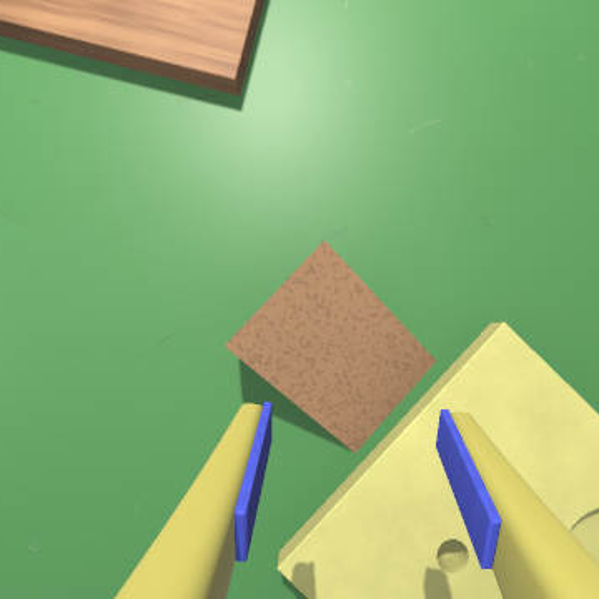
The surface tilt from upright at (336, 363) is 66°.
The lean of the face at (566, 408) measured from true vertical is 90°.
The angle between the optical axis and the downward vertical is 4°.
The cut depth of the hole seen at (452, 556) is 1.4 cm.
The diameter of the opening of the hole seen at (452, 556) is 1.5 cm.
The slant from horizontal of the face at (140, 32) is 0°.
